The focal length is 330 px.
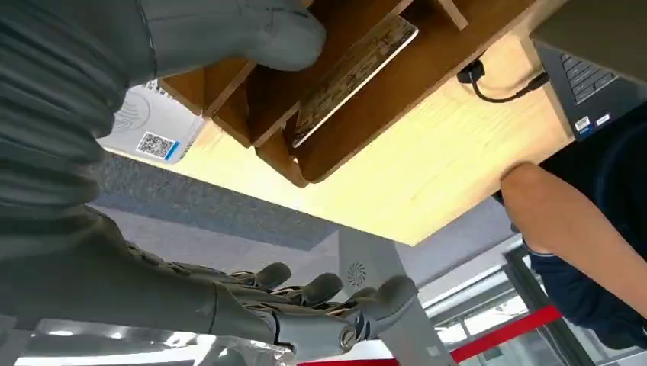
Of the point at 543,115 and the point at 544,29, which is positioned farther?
the point at 543,115

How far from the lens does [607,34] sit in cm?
22.3

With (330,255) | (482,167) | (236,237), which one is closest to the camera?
(482,167)

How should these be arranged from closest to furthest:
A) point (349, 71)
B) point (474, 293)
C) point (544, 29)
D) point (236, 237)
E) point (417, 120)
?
point (349, 71) → point (544, 29) → point (417, 120) → point (236, 237) → point (474, 293)

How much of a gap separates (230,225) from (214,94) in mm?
1702

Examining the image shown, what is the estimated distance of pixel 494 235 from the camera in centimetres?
295.6

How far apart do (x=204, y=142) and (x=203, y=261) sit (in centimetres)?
187.2

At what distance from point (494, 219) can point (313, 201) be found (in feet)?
8.644

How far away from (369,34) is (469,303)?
4233 millimetres

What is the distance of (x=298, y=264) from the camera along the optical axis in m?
2.384

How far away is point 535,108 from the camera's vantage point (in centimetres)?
39.6

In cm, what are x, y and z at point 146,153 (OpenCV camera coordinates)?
(-13.8, -2.5, 25.5)

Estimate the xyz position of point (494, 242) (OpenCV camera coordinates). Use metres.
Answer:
(1.608, 0.535, 3.093)

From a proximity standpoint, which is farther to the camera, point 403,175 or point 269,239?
point 269,239

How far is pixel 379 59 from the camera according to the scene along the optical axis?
0.342 feet

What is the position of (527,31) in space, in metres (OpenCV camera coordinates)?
(0.184, -0.139, 0.295)

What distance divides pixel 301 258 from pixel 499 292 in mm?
2510

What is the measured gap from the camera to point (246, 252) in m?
2.044

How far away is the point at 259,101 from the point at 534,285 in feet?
12.498

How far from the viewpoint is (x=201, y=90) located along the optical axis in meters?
0.153

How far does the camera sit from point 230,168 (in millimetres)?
332

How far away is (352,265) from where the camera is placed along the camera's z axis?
134.9cm
